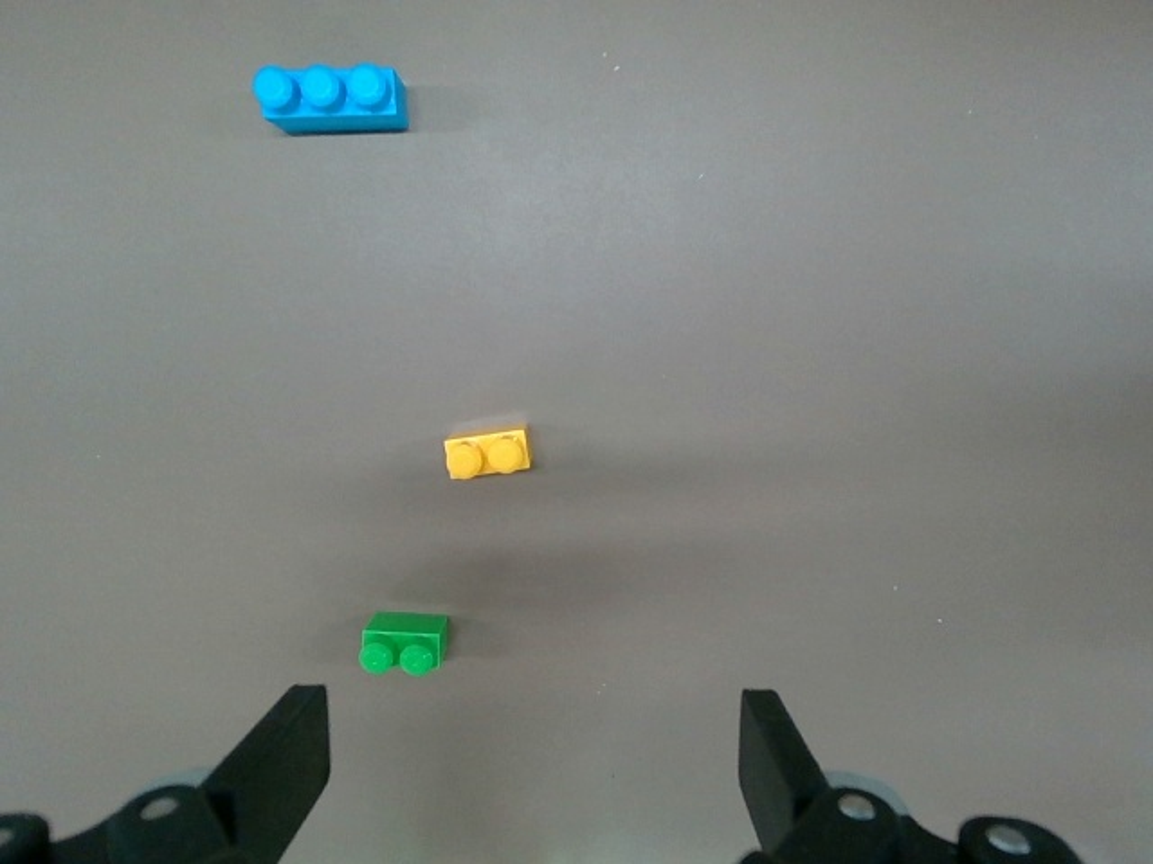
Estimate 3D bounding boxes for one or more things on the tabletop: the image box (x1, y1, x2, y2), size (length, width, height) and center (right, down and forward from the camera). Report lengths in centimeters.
1. blue toy brick: [252, 63, 409, 135]; [9.8, 3.8, 5.1]; [-17.1, -23.6, 50.2] cm
2. green toy brick: [360, 612, 449, 677]; [6.5, 3.1, 5.1]; [-13.9, 17.2, 57.2] cm

